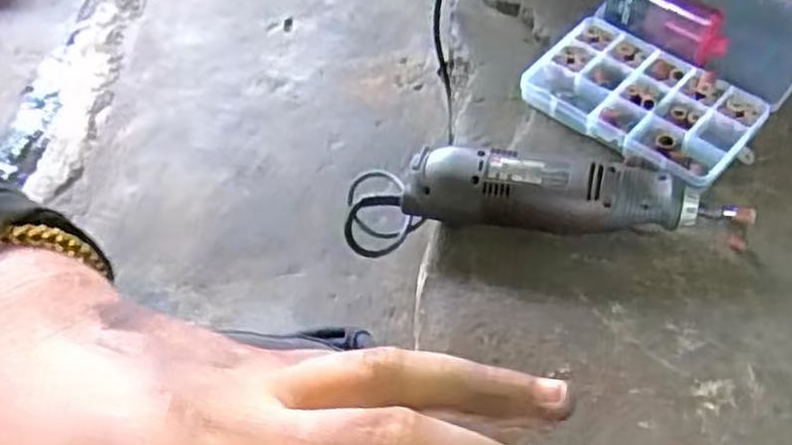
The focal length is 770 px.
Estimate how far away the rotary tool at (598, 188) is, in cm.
53.8
